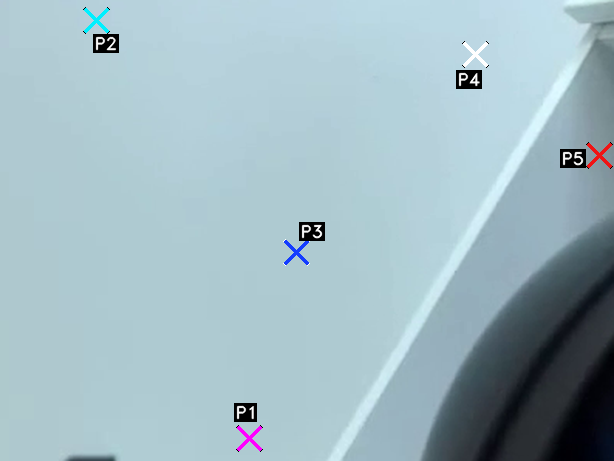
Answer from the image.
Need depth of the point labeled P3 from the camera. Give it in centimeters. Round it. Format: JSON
{"value_cm": 43}
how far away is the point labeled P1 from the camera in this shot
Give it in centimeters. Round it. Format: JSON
{"value_cm": 43}
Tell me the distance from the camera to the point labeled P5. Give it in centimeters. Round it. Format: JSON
{"value_cm": 38}
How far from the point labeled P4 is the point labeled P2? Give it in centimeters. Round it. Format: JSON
{"value_cm": 14}
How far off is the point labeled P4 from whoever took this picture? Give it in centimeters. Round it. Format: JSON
{"value_cm": 44}
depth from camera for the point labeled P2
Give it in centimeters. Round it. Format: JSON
{"value_cm": 40}
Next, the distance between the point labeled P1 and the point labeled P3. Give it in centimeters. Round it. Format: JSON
{"value_cm": 7}
